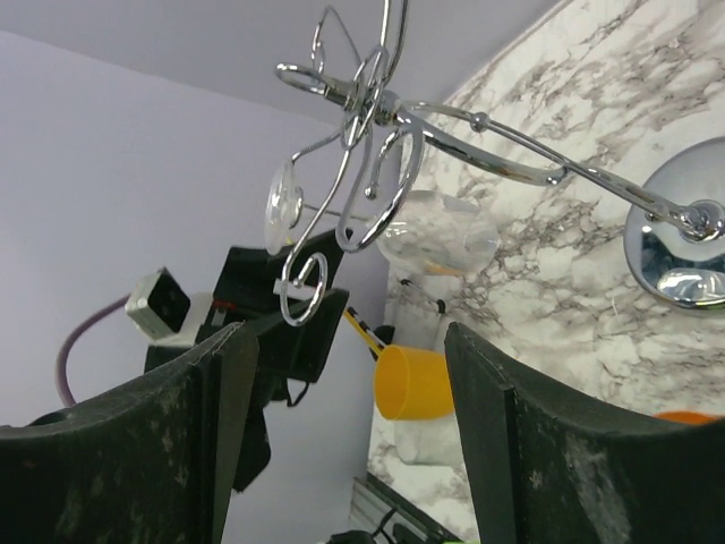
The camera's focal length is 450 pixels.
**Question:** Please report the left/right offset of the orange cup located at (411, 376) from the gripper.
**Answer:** 5.4 centimeters right

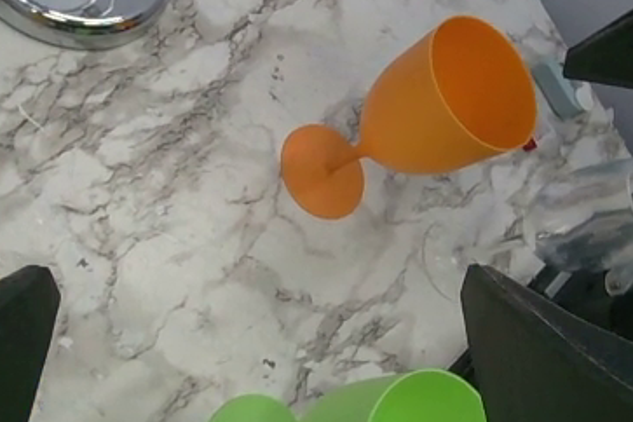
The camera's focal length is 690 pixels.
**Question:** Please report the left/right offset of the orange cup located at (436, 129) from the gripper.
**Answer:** 8.7 centimeters right

